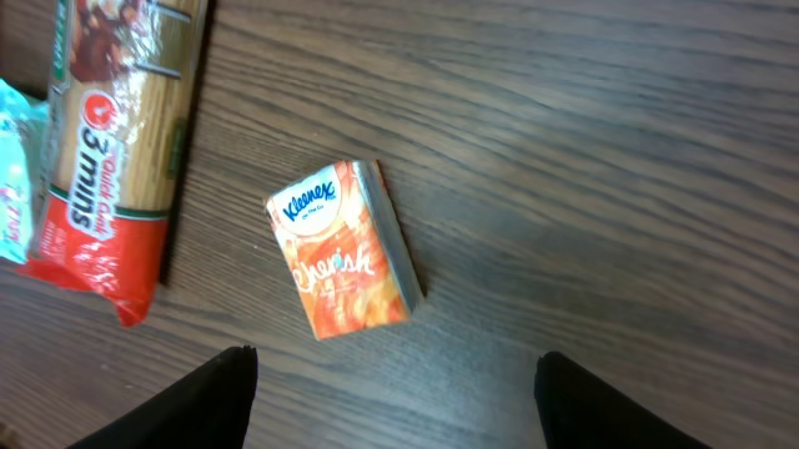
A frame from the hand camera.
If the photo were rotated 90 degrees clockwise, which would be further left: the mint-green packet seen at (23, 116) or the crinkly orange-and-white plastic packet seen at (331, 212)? the crinkly orange-and-white plastic packet
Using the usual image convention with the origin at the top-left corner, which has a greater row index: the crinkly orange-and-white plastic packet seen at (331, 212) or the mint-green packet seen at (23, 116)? the crinkly orange-and-white plastic packet
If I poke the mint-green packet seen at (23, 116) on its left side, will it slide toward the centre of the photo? yes
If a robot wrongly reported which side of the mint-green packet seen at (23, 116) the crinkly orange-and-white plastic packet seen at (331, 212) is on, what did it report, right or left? left
